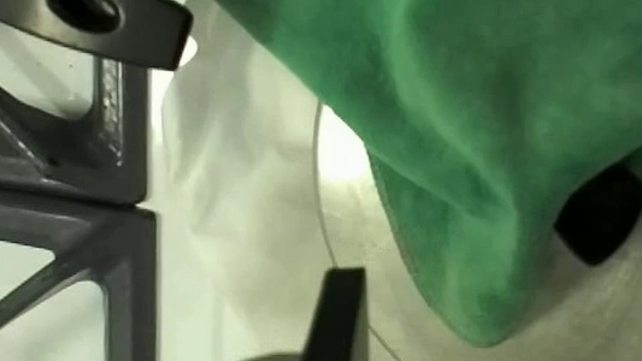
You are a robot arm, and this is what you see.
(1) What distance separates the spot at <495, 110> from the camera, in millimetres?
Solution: 193 millimetres
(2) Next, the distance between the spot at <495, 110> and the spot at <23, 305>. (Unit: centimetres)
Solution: 18.1 centimetres
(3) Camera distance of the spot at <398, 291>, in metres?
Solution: 0.258 metres
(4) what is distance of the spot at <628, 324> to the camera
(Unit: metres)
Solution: 0.239 metres
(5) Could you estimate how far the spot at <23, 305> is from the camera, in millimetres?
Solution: 301 millimetres
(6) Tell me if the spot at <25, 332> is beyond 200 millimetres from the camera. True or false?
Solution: True
